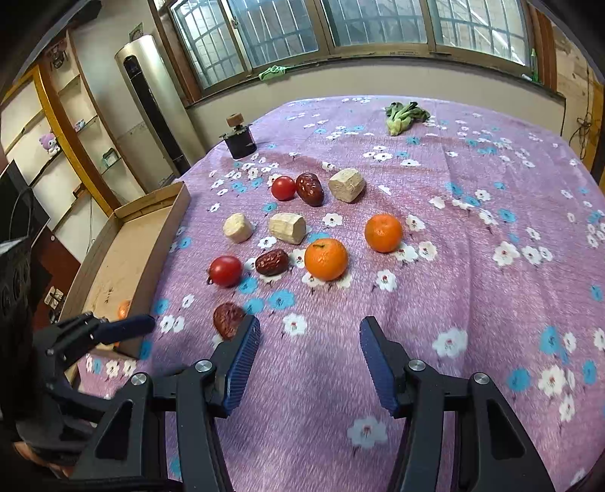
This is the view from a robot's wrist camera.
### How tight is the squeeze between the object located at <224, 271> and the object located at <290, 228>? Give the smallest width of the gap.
0.043 m

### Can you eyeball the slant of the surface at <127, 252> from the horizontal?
6°

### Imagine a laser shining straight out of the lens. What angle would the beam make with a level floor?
45°

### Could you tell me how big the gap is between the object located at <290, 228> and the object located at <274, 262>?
0.018 m

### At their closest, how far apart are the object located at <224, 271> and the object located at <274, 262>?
0.016 m

